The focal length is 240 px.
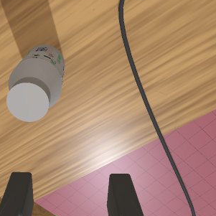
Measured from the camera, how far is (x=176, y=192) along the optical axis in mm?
357

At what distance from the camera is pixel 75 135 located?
29.6 cm

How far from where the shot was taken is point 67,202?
34.3 cm

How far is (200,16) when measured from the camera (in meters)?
0.26

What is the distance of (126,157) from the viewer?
32.1cm

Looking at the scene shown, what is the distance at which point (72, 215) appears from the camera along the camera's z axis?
355 millimetres

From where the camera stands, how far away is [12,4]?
22.4cm
